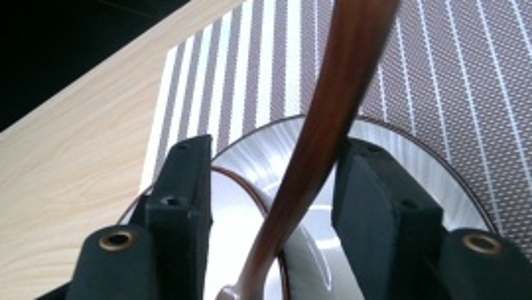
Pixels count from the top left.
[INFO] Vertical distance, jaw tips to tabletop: 103 millimeters
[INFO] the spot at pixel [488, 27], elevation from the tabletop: 0 millimeters
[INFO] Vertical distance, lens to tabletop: 182 millimeters
